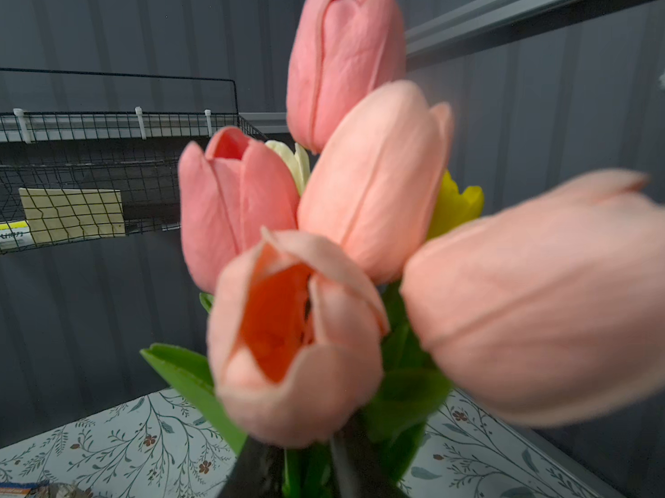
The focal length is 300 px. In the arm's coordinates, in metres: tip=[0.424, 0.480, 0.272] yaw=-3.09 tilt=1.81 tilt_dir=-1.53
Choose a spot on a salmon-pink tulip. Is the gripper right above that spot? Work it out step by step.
Salmon-pink tulip: pixel (349, 44)
Where the gripper would land: (312, 407)
Error right in the picture: about 0.011 m
Error up in the picture: about 0.003 m
Picture right, in the arm's axes = (cos(yaw), sin(yaw)) = (cos(-3.09), sin(-3.09)) = (-0.999, -0.052)
Picture up, in the arm's axes = (-sin(yaw), cos(yaw)) = (0.052, -0.999)
Move = error right * picture right + error up * picture up = 0.011 * (-0.999, -0.052) + 0.003 * (0.052, -0.999) = (-0.011, -0.004) m
Goal = tip + move = (0.424, 0.480) + (-0.011, -0.004) = (0.413, 0.476) m
Distance to move = sqrt((-0.011)^2 + (-0.004)^2) = 0.012 m
Lined up (within 0.02 m)? 0.012 < 0.02, so yes
